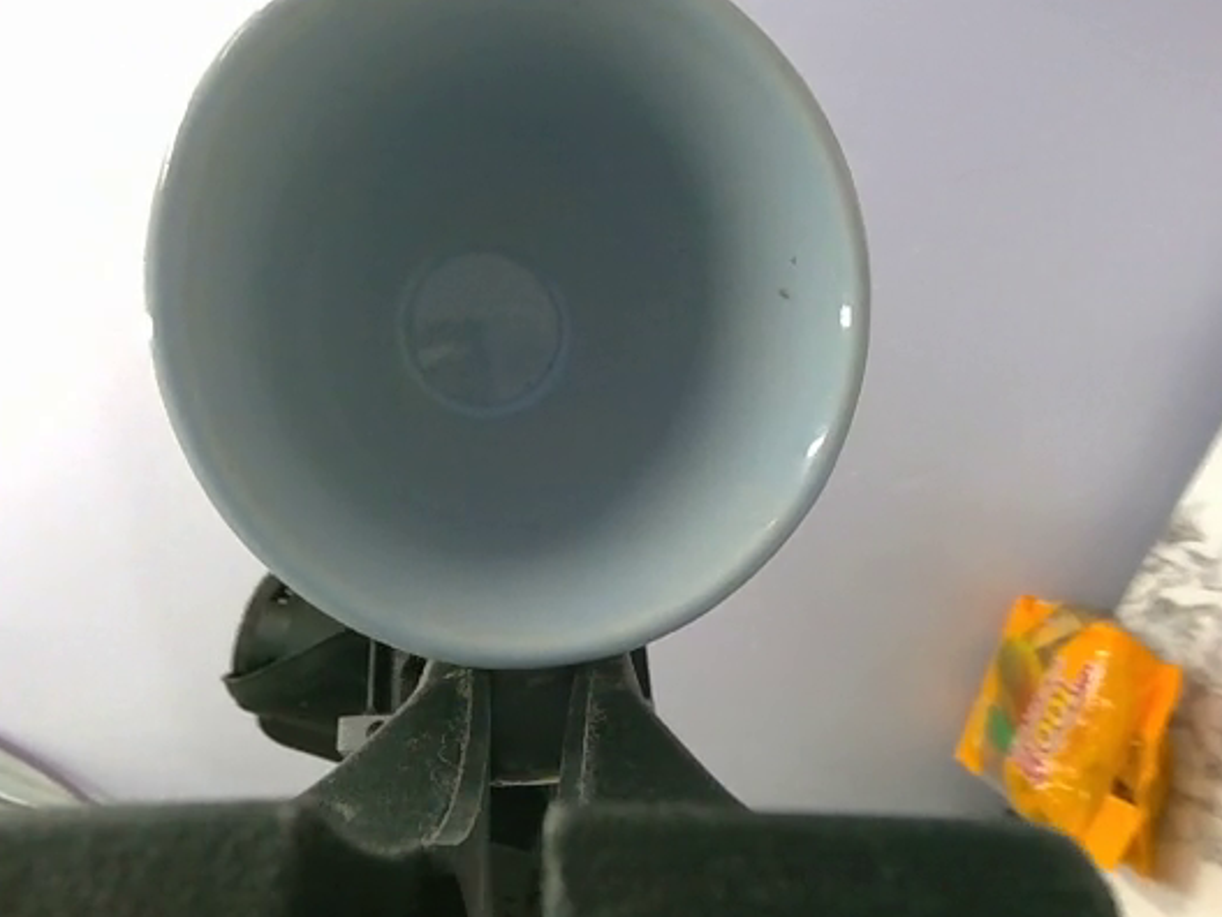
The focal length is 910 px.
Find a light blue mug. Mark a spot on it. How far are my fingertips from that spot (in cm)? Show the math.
Where the fingertips would meet: pixel (545, 646), depth ≈ 14.9 cm
Light blue mug: pixel (512, 279), depth ≈ 14.1 cm
Ahead = object depth - fingertip depth = 14.1 - 14.9 = -0.8 cm
Right of the fingertips ≈ -0.5 cm
Down from the fingertips ≈ -5.8 cm
Straight-line distance = √(ahead² + right² + down²) = √((-0.8)² + (-0.5)² + (-5.8)²) = 5.9 cm
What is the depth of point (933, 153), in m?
0.618
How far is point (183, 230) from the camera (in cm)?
10.2
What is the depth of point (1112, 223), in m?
0.622
